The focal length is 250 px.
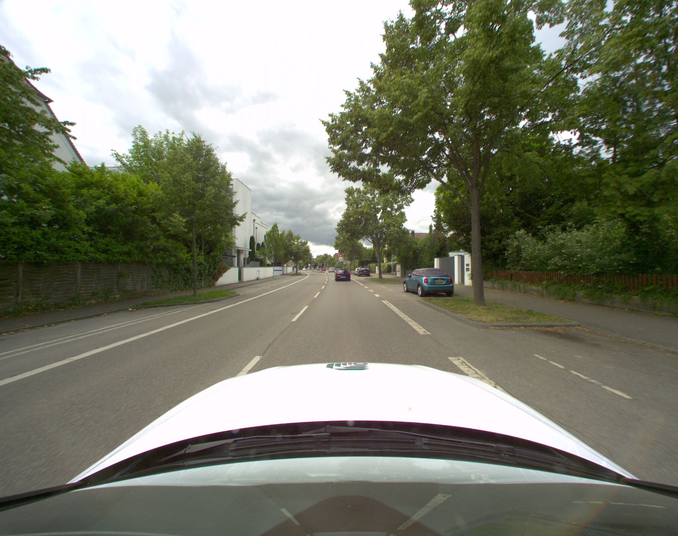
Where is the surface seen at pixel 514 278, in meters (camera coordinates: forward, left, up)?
(12.84, -8.66, -0.59)

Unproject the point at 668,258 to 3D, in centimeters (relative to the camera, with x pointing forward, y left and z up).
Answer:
(830, -1064, 25)

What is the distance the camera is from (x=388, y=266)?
133 feet

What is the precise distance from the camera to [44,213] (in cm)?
812

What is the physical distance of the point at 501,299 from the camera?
10269 mm

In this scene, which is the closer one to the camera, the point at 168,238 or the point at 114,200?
the point at 114,200

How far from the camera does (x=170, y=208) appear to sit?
1193 centimetres

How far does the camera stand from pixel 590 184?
6970mm

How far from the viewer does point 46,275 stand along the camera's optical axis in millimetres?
8986

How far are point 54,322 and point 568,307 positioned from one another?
16.0m

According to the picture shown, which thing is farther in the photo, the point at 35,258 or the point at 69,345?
the point at 35,258

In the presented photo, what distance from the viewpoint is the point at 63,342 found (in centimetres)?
573

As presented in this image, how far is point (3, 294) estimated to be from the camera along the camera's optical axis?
7.84 m

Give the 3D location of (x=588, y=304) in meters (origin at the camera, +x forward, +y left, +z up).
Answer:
(8.63, -8.32, -1.27)

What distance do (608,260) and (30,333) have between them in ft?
55.6

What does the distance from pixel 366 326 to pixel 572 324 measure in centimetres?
500

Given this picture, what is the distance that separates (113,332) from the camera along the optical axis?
6.51m

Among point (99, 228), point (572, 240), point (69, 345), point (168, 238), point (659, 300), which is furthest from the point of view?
point (168, 238)

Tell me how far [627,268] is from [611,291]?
869mm

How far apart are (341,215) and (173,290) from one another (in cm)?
1604

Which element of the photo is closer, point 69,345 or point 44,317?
point 69,345

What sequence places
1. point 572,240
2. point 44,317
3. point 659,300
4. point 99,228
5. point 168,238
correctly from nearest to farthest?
1. point 659,300
2. point 44,317
3. point 572,240
4. point 99,228
5. point 168,238

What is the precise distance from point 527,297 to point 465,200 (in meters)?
5.44
